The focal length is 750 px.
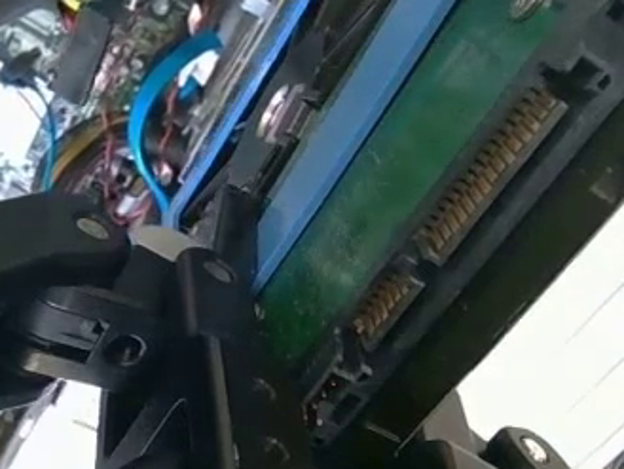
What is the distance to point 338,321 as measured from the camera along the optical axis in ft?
0.35

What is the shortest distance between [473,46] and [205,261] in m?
0.05

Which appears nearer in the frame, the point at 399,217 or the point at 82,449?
the point at 399,217

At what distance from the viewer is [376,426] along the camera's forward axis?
111mm

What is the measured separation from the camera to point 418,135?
109mm

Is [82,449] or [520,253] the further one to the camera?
[82,449]

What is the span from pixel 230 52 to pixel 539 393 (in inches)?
12.27

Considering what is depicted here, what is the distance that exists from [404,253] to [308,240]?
0.085 ft

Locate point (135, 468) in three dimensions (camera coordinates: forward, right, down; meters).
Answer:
(0.079, -0.019, 0.025)

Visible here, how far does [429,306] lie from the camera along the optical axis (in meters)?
0.10

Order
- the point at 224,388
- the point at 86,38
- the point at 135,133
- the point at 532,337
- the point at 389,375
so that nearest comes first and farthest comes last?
the point at 224,388 → the point at 389,375 → the point at 86,38 → the point at 135,133 → the point at 532,337

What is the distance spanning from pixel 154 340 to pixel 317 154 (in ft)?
0.15

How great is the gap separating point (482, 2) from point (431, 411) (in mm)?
58

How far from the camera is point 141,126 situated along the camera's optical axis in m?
0.28

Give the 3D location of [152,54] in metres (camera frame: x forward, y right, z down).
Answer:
(0.365, -0.077, -0.087)

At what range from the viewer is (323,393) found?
11.0 centimetres

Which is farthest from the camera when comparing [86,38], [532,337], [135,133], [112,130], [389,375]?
[532,337]

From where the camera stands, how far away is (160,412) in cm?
9.6

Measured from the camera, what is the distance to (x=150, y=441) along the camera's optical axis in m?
0.10

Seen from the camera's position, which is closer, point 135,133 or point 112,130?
point 135,133

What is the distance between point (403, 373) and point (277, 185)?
0.171 feet

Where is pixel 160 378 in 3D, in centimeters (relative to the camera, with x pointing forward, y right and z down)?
(10.0, -2.1, 2.0)

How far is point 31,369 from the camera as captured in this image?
0.10m
